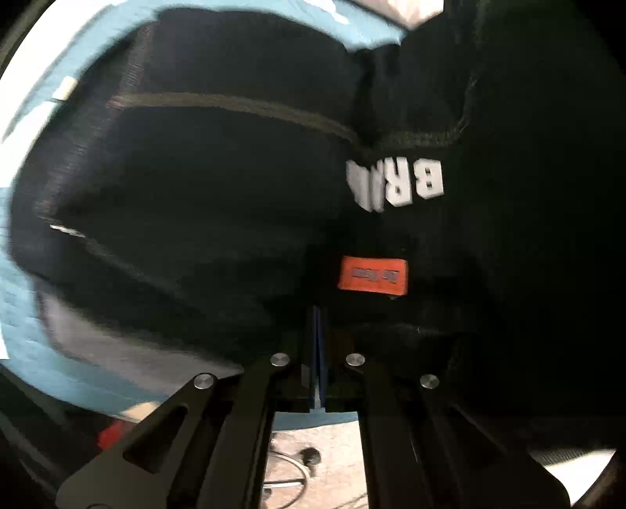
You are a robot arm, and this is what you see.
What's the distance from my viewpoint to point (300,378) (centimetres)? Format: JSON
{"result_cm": 7.0}
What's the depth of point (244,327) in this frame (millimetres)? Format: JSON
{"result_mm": 118}
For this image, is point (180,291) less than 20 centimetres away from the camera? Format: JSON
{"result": true}
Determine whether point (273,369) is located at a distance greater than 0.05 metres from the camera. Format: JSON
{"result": true}
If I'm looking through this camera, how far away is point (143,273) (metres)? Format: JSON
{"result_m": 0.103}
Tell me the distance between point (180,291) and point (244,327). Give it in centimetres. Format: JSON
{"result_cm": 3.8}
